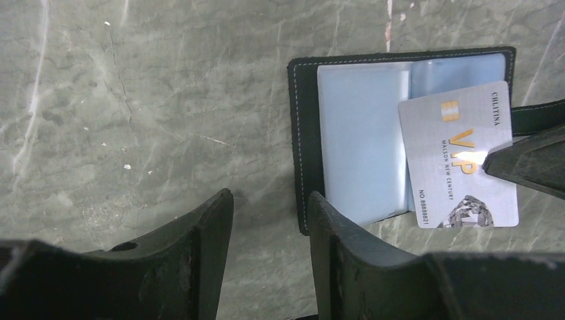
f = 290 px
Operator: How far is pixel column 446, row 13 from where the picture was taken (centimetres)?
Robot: 17.4 centimeters
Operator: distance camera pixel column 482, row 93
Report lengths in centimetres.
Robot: 16.0 centimeters
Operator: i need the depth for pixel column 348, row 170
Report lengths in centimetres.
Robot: 17.1 centimeters
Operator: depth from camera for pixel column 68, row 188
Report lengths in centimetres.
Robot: 14.2 centimeters
